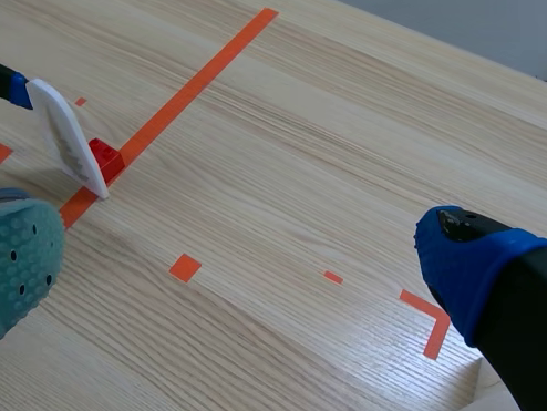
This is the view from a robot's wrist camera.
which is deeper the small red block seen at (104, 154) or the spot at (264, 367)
small red block seen at (104, 154)
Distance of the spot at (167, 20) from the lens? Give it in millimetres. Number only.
506
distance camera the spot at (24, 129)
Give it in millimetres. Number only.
416
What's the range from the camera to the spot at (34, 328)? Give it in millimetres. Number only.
322
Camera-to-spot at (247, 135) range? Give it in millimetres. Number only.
423
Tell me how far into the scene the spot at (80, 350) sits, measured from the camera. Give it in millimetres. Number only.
315
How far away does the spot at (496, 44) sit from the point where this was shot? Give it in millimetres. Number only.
1244
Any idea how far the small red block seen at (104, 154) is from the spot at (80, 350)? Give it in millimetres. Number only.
164
